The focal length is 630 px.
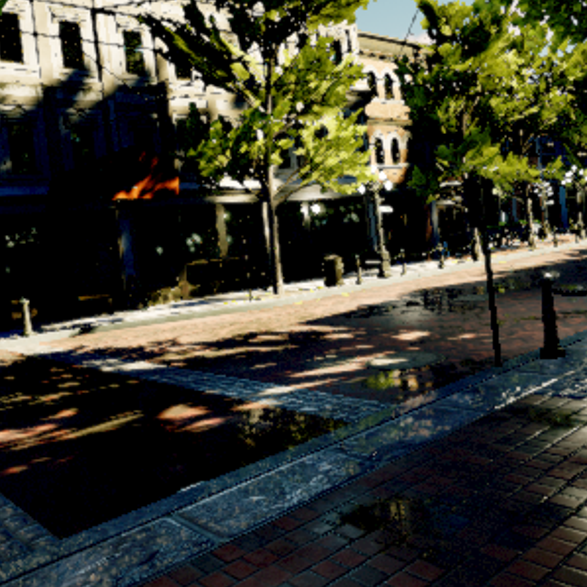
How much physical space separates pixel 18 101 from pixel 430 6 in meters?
14.2

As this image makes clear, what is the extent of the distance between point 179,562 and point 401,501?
1271mm

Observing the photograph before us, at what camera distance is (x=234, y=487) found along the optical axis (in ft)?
14.5

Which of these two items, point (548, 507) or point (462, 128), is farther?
point (462, 128)

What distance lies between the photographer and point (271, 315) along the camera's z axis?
15.2 meters

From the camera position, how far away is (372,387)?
7083mm

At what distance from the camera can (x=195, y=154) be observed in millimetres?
15845

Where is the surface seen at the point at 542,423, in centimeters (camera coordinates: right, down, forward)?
(195, 100, 474)

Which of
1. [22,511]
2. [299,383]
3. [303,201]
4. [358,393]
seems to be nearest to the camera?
[22,511]

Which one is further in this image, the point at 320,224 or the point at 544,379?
the point at 320,224

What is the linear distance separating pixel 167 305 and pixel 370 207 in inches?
374

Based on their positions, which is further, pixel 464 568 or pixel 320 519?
pixel 320 519

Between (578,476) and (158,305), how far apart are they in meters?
17.5

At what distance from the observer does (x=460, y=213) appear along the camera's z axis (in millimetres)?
29689

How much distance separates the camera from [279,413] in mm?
6569

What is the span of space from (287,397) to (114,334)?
29.4ft

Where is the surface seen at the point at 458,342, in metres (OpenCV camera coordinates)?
(2.42, 0.69, 8.91)

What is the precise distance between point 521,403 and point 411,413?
96cm

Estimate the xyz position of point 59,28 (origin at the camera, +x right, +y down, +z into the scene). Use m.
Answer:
(-6.54, -7.64, 18.51)

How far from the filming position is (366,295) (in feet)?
55.7

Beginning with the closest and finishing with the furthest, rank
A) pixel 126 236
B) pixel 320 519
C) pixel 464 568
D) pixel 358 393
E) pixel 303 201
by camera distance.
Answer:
pixel 464 568
pixel 320 519
pixel 358 393
pixel 126 236
pixel 303 201

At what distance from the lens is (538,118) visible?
2741 cm

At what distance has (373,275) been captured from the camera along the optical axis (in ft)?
71.6
